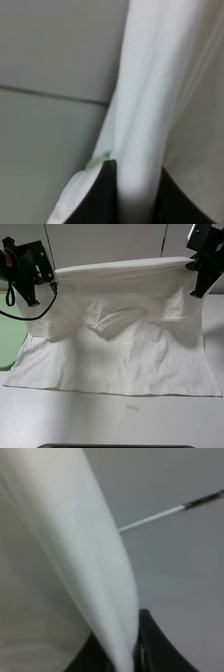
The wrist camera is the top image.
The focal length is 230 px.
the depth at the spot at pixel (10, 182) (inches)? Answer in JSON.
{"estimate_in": 12.3}
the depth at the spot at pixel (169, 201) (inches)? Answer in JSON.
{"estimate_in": 2.8}
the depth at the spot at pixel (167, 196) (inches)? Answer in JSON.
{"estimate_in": 2.9}
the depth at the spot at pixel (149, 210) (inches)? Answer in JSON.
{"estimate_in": 3.4}
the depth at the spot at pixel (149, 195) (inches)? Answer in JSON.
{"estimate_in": 3.3}
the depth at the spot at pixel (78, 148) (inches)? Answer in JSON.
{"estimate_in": 12.6}
